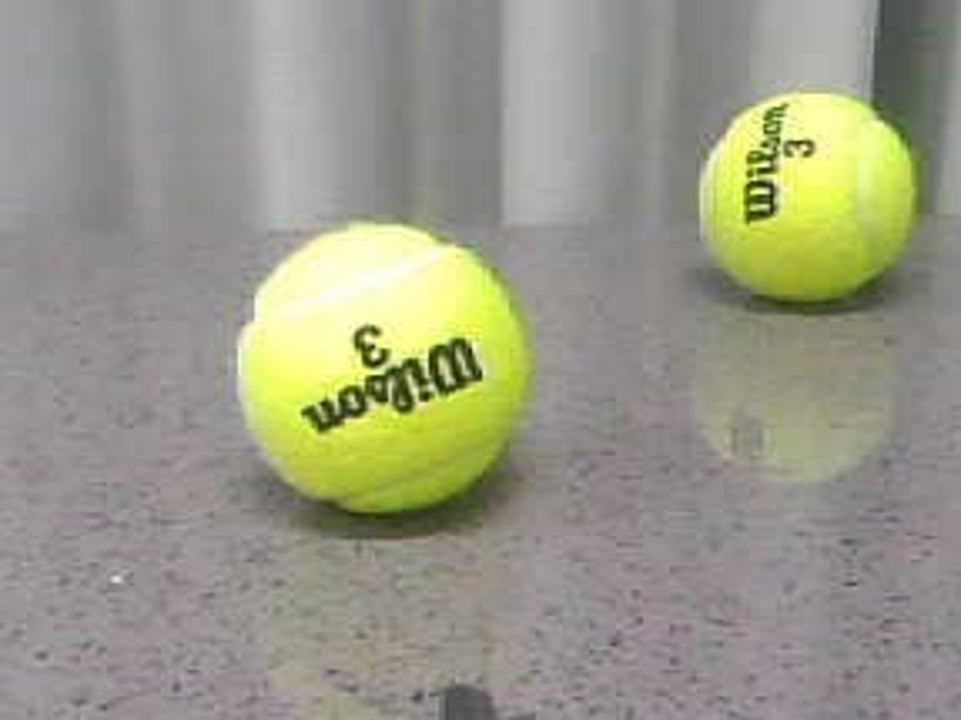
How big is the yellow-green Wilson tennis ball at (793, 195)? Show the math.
Physical size ≈ 6.3 cm
Endpoints: (701, 195), (915, 195)
Size in pixels = 915 - 701 = 214 px
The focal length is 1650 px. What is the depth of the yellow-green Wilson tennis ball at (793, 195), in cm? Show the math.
Distance = focal length · physical size / size in pixels = 1650 · 6.3 / 214 = 48.6 cm
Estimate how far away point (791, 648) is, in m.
0.313
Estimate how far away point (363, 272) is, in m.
0.346
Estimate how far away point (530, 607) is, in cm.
33.0
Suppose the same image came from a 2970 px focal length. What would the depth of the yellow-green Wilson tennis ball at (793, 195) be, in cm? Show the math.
Distance = focal length · physical size / size in pixels = 2970 · 6.3 / 214 = 87.4 cm
